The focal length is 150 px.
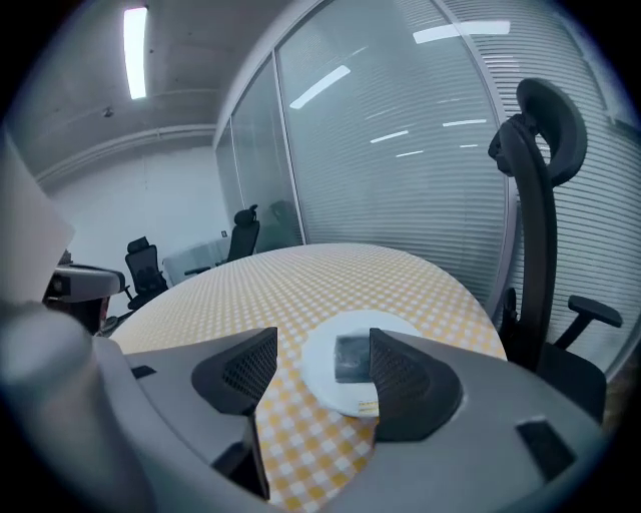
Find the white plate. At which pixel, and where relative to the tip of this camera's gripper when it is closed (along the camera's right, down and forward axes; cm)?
(327,379), offset (1.3, 7.9, 2.9)

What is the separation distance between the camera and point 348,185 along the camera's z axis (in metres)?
0.704

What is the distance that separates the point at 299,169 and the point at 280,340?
3.169ft

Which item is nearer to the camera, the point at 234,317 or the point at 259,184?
the point at 234,317

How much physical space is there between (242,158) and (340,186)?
1.336 m

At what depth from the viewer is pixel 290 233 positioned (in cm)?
118.6

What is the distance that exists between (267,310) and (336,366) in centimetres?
18.9

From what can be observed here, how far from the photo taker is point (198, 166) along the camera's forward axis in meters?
1.981

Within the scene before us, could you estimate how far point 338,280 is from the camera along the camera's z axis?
1.205ft

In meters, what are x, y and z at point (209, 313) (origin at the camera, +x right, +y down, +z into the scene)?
(-0.263, 0.136, 0.297)

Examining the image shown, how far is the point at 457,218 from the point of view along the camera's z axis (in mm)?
429

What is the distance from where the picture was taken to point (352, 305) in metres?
0.264

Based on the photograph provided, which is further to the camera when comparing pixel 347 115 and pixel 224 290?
pixel 347 115

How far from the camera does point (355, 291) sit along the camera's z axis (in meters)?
0.307

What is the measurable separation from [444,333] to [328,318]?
0.176 metres

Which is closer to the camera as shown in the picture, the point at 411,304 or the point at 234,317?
the point at 411,304

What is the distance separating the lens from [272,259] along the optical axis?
65.4cm

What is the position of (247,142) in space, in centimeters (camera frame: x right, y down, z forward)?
(-73.1, -112.5, 121.5)
